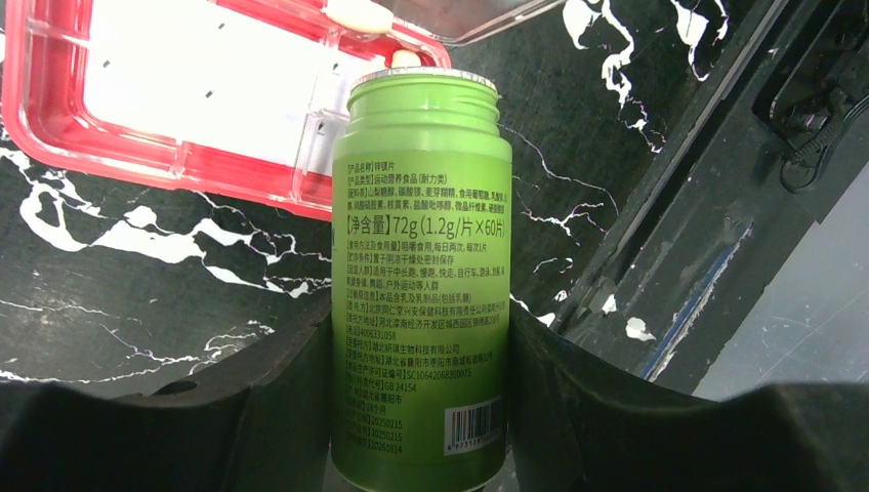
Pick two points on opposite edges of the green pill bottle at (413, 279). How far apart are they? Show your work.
True size: about 4.5 cm
Opposite edges: (332, 279), (508, 280)
Size in the image = sqrt((508 - 332)^2 + (280 - 279)^2) = 176 px
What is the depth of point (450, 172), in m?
0.101
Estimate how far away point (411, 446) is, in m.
0.101
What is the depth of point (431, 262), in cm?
10.0
